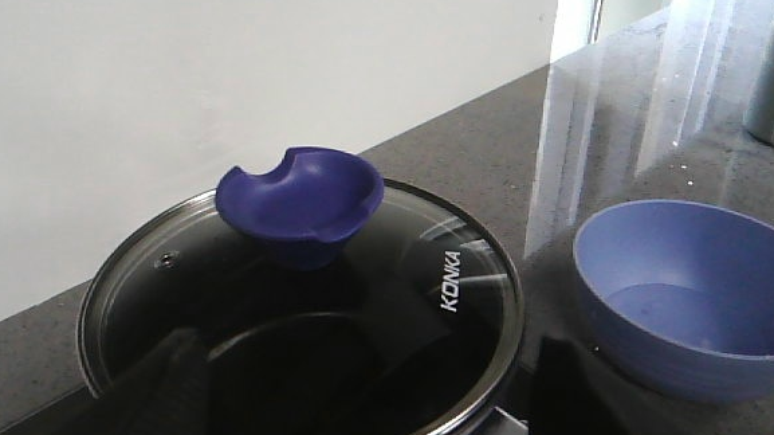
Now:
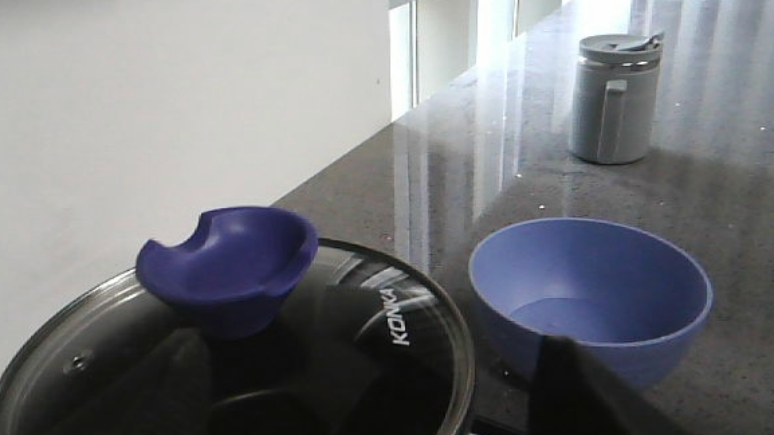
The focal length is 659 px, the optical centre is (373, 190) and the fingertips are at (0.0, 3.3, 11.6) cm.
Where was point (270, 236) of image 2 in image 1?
[342, 183]
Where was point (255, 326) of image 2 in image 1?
[314, 263]
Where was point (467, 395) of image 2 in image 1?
[503, 368]
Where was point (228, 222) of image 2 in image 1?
[307, 162]
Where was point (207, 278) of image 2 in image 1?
[273, 213]
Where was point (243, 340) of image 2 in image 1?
[307, 272]
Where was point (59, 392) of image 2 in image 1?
[151, 282]
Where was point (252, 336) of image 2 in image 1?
[313, 270]
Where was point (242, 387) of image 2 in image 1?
[293, 315]
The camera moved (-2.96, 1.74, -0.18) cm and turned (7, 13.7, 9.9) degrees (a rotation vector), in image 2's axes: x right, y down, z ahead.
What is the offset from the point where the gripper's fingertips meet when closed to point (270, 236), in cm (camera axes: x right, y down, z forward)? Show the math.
Match in image 1: (342, 183)
Lens distortion: small
Without the rotation = (342, 183) rotated by (-7, -13.7, -9.9) degrees = (185, 285)
Parallax in x = 185 − 270 = -85 px
Pixels from centre = 185 − 373 = -188 px
Depth = (focal length × move right − pixels from centre × move ahead) / parallax = (659 × (-2.96) − (-188) × (-0.18)) / (-85) = (-1950.64 − 33.84) / (-85) = -1984.48 / (-85) = 23.3 cm
Right of the camera = (x − centre x) × depth / focal length = (270 − 373) × 23.3 / 659 = -3.6 cm
Down from the camera = (y − centre y) × depth / focal length = (236 − 190) × 23.3 / 659 = 1.6 cm
From the fingertips = (right, down, depth) − fingertips = (-3.6, 1.6, 23.3) − (0.0, 3.3, 11.6) = (-3.6, -1.7, 11.7) cm
Between the fingers? no
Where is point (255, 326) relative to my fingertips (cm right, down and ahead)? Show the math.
Match in image 1: (314, 263)
Lens distortion: small
Without the rotation = (314, 263) rotated by (-7, -13.7, -9.9) degrees = (168, 376)
Parallax in x = 168 − 255 = -87 px
Pixels from centre = 168 − 373 = -205 px
Depth = (focal length × move right − pixels from centre × move ahead) / parallax = (659 × (-2.96) − (-205) × (-0.18)) / (-87) = (-1950.64 − 36.9) / (-87) = -1987.54 / (-87) = 22.8 cm
Right of the camera = (x − centre x) × depth / focal length = (255 − 373) × 22.8 / 659 = -4.1 cm
Down from the camera = (y − centre y) × depth / focal length = (326 − 190) × 22.8 / 659 = 4.7 cm
From the fingertips = (right, down, depth) − fingertips = (-4.1, 4.7, 22.8) − (0.0, 3.3, 11.6) = (-4.1, 1.4, 11.2) cm
Between the fingers? no
